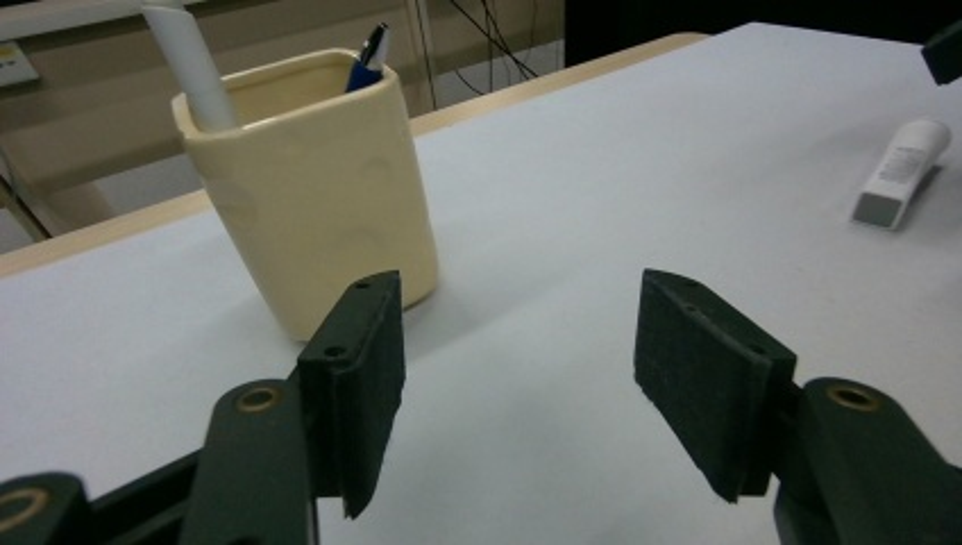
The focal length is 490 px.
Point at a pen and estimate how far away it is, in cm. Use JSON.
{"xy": [171, 23], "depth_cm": 14.6}
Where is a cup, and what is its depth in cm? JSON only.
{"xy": [309, 173], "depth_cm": 18.4}
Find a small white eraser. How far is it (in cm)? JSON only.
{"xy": [920, 141], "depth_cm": 27.4}
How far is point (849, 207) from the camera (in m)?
0.275
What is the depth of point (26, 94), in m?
1.199
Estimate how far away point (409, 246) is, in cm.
22.5
